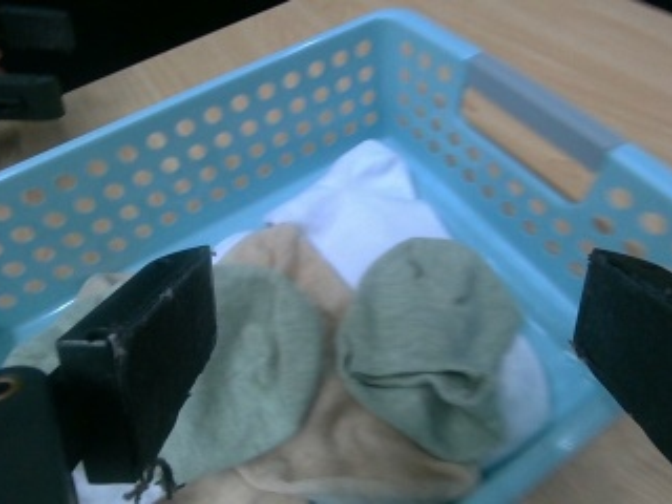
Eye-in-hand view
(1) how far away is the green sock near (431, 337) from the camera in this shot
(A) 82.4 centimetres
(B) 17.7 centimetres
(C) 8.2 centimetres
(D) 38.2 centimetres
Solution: B
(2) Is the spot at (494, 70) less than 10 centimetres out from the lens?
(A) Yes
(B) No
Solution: B
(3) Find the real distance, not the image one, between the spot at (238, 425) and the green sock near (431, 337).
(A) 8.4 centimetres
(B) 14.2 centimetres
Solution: A
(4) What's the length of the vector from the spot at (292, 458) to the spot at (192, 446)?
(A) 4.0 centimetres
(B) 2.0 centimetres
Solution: A
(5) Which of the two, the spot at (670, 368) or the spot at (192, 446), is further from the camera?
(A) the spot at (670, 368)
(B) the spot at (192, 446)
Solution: B
